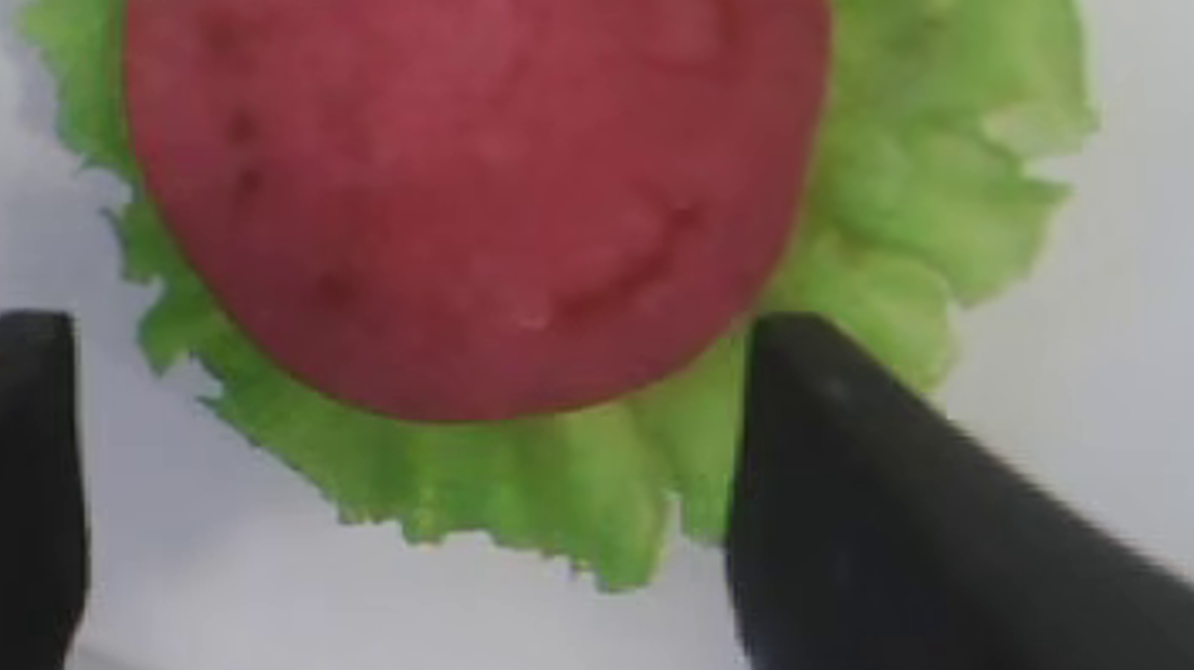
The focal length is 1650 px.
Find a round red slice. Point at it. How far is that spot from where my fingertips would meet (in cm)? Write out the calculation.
Where the fingertips would meet: pixel (409, 435), depth ≈ 12.2 cm
Round red slice: pixel (478, 5), depth ≈ 17.8 cm
Ahead = object depth - fingertip depth = 17.8 - 12.2 = 5.6 cm
Right of the fingertips ≈ 0.7 cm
Down from the fingertips ≈ -3.5 cm
Distance = √(ahead² + right² + down²) = √(5.6² + 0.7² + (-3.5)²) = 6.6 cm
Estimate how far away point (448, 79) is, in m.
0.180
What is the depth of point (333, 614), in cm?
22.9
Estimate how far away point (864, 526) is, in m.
0.103
